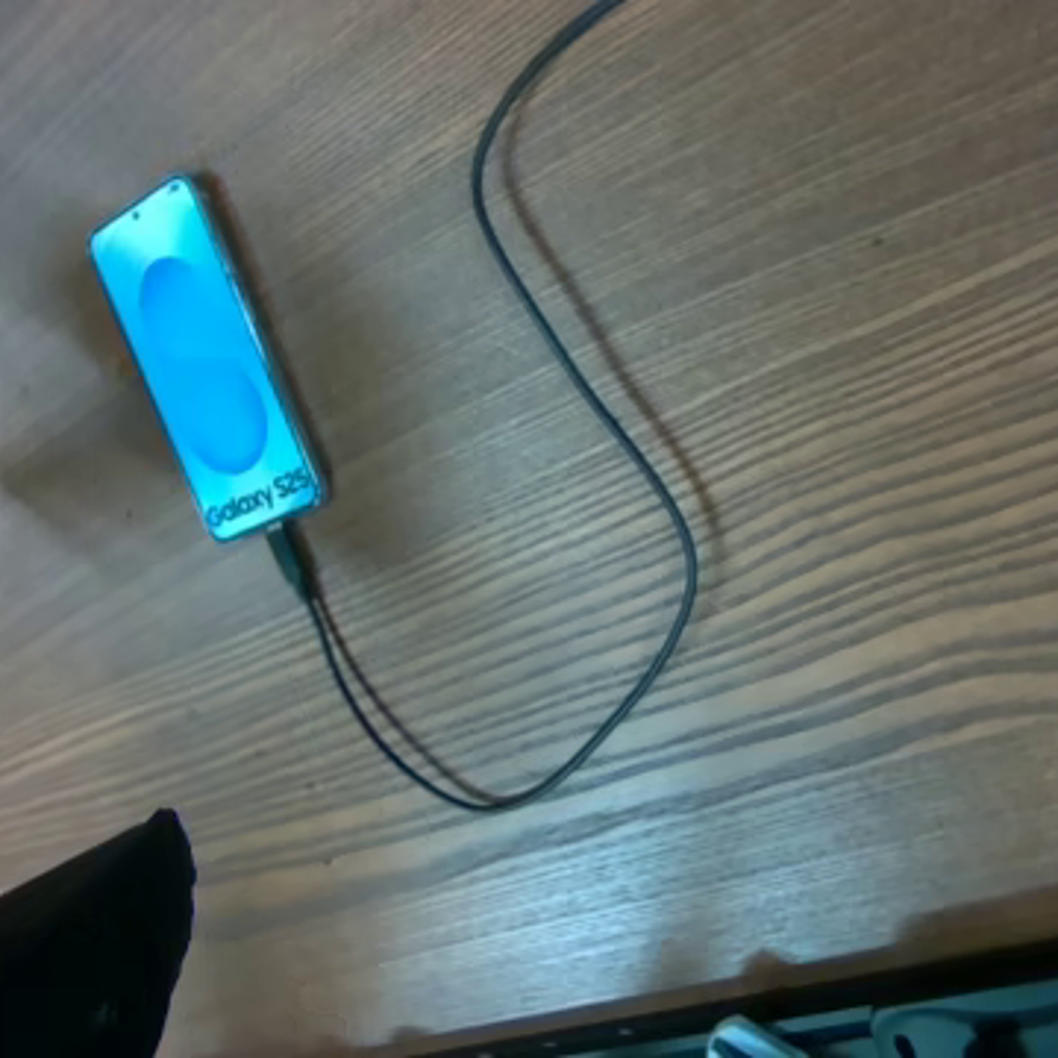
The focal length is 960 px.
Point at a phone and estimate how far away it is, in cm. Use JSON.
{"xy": [163, 260], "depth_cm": 39.8}
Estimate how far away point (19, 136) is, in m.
0.420
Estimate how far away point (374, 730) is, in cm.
42.1
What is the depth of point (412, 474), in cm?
38.9
